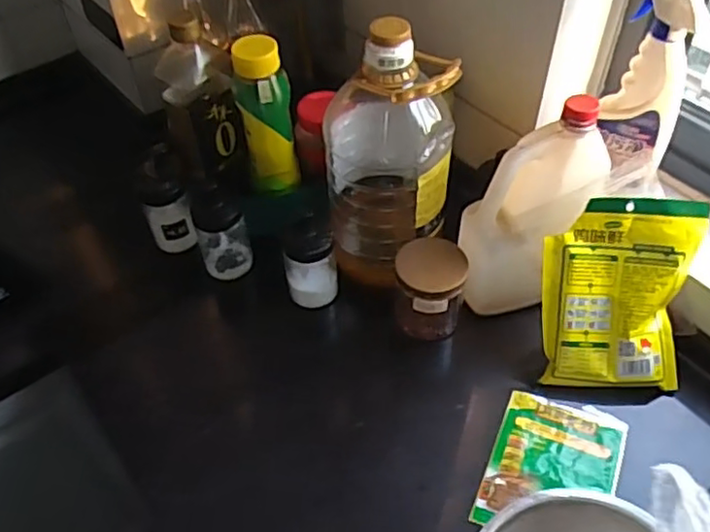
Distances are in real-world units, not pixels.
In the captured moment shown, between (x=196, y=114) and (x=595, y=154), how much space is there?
453mm

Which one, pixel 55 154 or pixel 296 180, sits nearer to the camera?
pixel 296 180

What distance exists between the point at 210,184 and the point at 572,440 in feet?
1.64

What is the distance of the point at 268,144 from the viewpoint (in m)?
0.76

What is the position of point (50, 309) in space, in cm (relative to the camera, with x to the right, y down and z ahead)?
(-44.6, 6.3, 91.7)

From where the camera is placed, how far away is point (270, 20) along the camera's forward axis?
995mm

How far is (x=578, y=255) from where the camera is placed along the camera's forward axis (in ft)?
2.26

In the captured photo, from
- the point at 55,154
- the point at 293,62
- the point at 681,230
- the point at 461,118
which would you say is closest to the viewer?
the point at 681,230

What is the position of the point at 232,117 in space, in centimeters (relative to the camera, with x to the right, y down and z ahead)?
(-15.3, -18.5, 78.6)

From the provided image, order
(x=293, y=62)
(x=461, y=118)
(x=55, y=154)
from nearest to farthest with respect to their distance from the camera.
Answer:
1. (x=461, y=118)
2. (x=293, y=62)
3. (x=55, y=154)

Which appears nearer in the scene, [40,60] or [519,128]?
[519,128]

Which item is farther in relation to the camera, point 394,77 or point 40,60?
point 40,60

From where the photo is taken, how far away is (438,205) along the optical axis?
2.429 feet

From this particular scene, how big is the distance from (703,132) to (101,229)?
3.643 feet

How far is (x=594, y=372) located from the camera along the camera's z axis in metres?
0.71

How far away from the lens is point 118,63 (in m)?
1.03

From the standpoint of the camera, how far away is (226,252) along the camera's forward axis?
832 mm

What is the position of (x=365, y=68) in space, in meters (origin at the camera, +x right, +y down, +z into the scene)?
(0.011, -0.199, 0.636)

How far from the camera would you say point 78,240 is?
139.8 centimetres

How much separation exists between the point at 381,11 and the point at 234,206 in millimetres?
383

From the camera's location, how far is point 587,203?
0.67 m

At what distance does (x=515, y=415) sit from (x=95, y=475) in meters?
0.80

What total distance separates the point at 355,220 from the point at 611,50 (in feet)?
1.24
